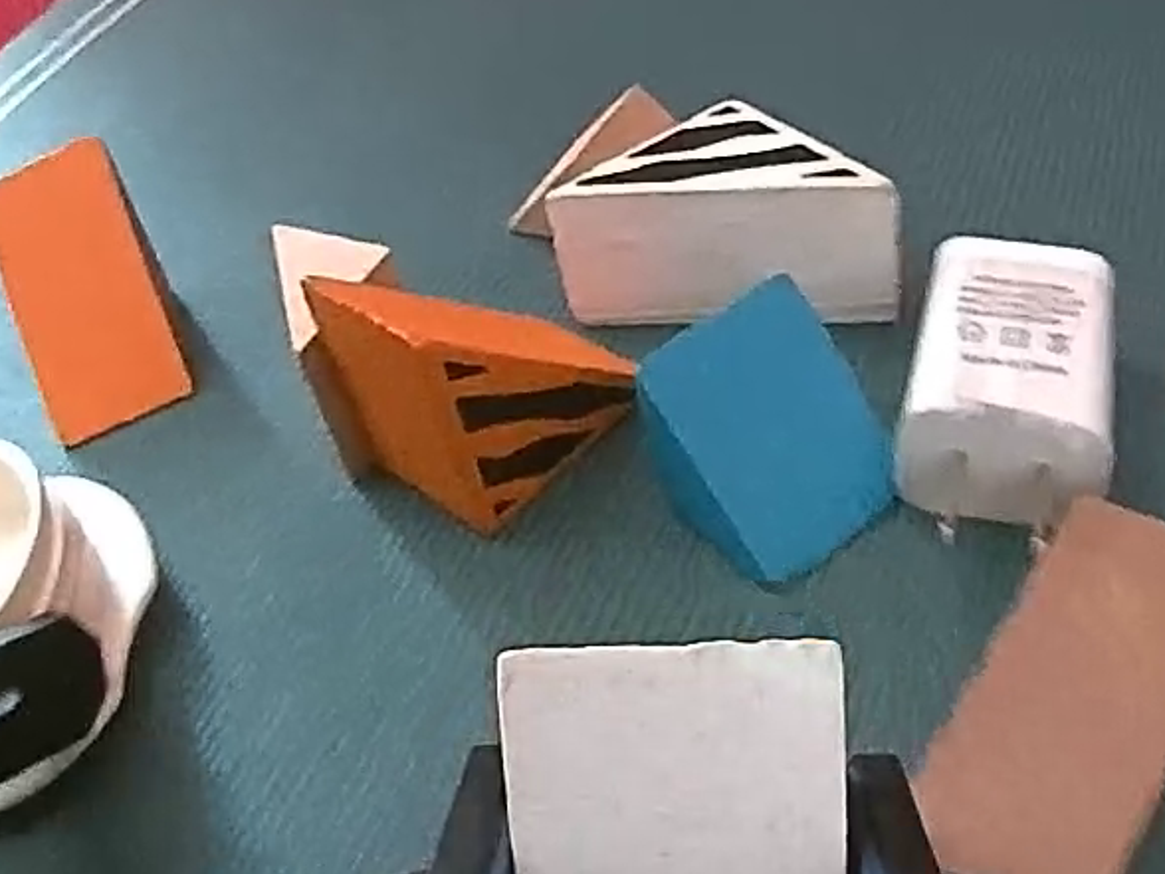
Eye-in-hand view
- Taking x as the pixel column, increasing rightward, which object would argmax over x return: the striped white wedge near (726,230) or the striped orange wedge near (454,401)?
= the striped white wedge
- Which side of the striped white wedge near (726,230), right or left in the camera view, faces away from the white charger plug near (1011,359)?
= left
- If x were measured rightward from the left edge, which of the white charger plug near (1011,359) and the image centre would have the higher x, the centre or the object?
= the object
- After exchanging the two side halves of this picture, would the right half contain the flat tan block near (1082,708)?
= no
- Should a person facing the camera turn left to look at the flat tan block near (1082,708)?
= yes
